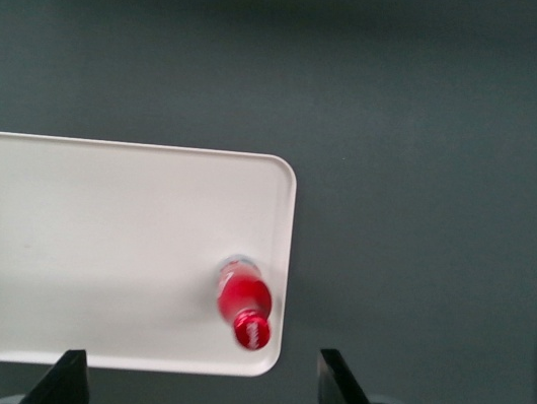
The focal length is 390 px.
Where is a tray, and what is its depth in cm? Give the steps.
Location: (98, 242)
Endpoints: (112, 367), (131, 143)
Size in pixels = √((131 - 112)² + (367 - 143)²) = 225 px
Physical size ≈ 26.5 cm
Distance from the camera = focal length · physical size / size in pixels = 390 · 26.5 / 225 = 45.9 cm
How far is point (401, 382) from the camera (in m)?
0.489
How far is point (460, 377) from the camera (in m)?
0.494
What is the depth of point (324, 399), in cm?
12.8
